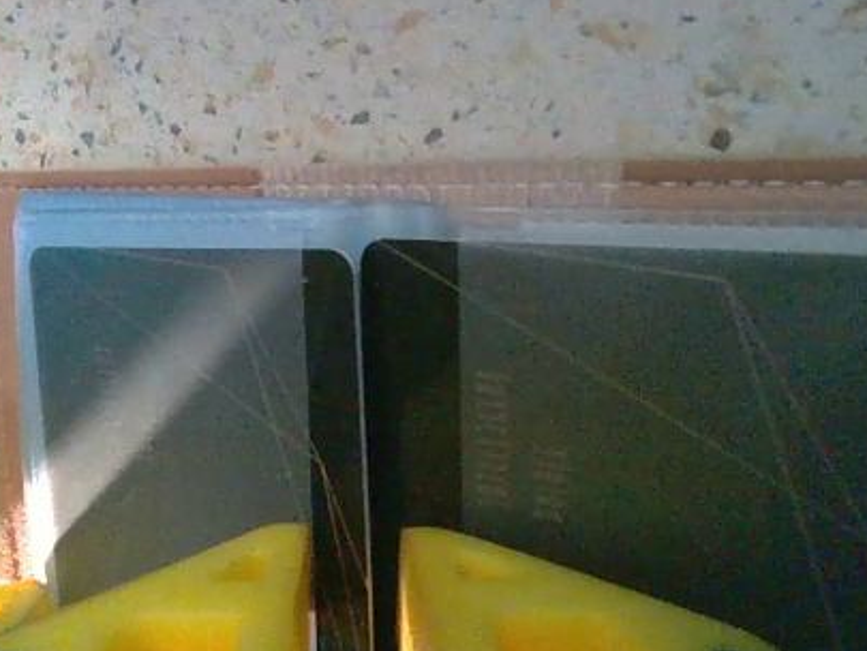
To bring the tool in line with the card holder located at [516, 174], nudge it right.
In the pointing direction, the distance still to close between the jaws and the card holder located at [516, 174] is 16 mm.
